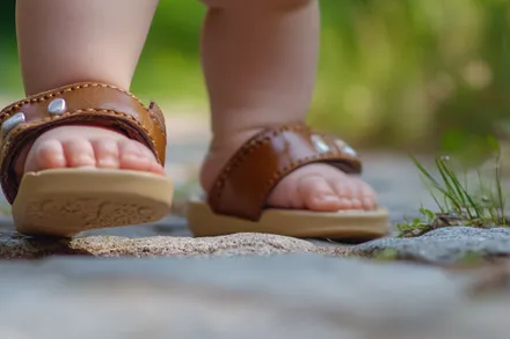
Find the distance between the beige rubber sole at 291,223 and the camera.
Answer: 0.890 m or so.
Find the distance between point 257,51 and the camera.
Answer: 0.945 m or so.
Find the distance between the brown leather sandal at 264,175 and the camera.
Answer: 0.914 m or so.
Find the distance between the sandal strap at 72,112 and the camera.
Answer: 0.766 m or so.
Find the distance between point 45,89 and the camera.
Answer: 0.791 m or so.
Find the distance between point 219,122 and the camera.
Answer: 0.948 m or so.
